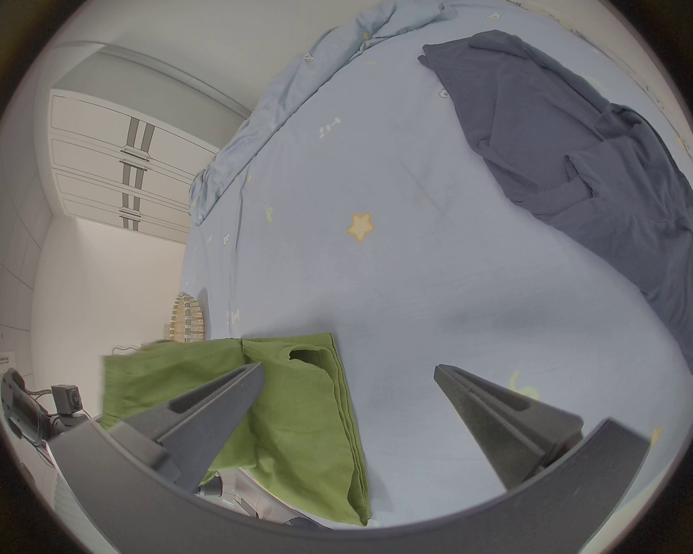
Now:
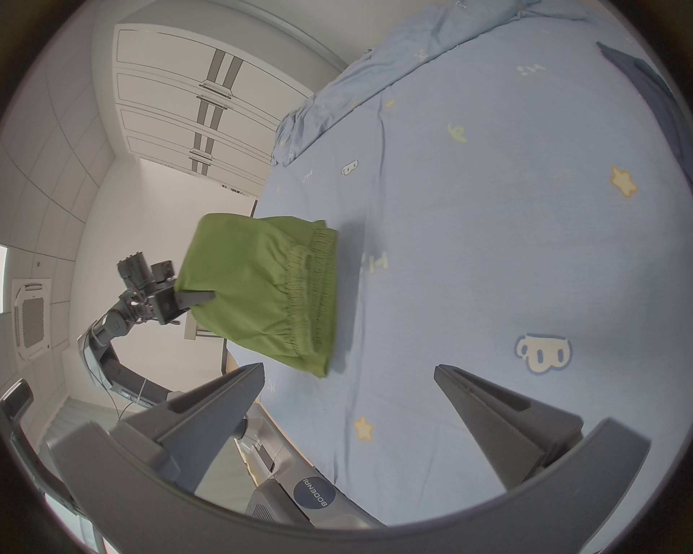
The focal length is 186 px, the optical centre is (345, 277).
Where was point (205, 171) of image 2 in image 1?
[136, 227]
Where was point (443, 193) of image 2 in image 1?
[257, 266]
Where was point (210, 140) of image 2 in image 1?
[136, 198]
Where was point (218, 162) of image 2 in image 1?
[147, 218]
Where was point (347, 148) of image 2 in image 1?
[226, 220]
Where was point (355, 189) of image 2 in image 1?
[226, 260]
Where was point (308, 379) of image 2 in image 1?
hidden
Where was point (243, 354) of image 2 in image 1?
hidden
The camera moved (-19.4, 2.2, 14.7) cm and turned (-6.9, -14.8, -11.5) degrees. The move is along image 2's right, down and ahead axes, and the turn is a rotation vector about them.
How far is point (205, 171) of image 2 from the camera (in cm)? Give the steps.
Same point in image 1: (136, 227)
Lens distortion: too large to triangulate
Depth by eye ≈ 154.8 cm
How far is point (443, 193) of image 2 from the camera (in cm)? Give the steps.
Same point in image 1: (257, 266)
Lens distortion: too large to triangulate
Depth by eye ≈ 21.2 cm
